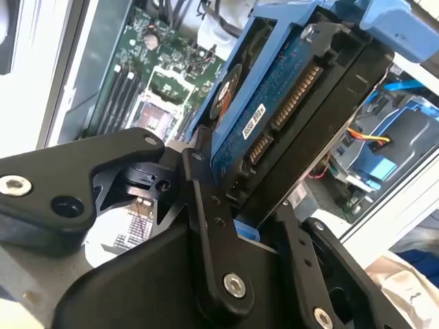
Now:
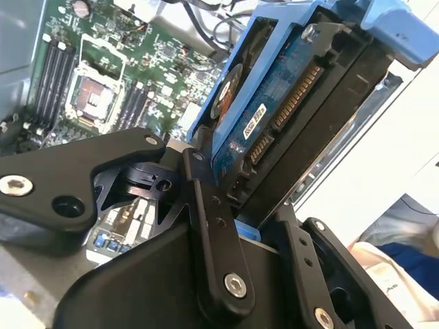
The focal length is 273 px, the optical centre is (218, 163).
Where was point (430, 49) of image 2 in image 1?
moved
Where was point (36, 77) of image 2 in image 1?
[100, 103]
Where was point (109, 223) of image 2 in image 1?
hidden
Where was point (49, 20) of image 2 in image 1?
[119, 51]
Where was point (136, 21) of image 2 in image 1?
[201, 52]
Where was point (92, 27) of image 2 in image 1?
[158, 58]
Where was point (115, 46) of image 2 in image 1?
[181, 76]
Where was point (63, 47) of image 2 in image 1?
[131, 77]
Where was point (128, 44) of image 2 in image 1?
[191, 73]
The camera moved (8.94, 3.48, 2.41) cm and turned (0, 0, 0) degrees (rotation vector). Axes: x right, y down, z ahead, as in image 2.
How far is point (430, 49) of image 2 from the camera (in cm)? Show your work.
Same point in image 1: it moved, so can't triangulate
Depth by eye ≈ 7.7 cm
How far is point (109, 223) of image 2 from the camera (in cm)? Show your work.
Same point in image 1: hidden, so can't triangulate
Depth by eye ≈ 43.8 cm
